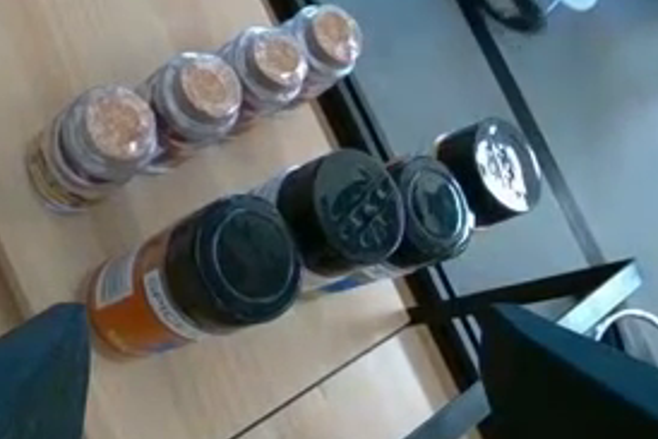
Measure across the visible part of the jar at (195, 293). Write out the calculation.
Real span ~ 3.8 cm
Opposite edges: (176, 225), (207, 333)
Apparent span = sqrt((207 - 176)**2 + (333 - 225)**2) = 112 px
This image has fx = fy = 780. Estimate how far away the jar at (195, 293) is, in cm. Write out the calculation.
Distance from the camera = focal length * real span / apparent span = 780 * 3.8 / 112 = 26.5 cm
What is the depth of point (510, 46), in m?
2.05
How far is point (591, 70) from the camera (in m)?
2.23
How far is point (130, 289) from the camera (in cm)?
28.7
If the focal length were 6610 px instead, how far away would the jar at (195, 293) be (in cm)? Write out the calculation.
Distance from the camera = focal length * real span / apparent span = 6610 * 3.8 / 112 = 224.3 cm
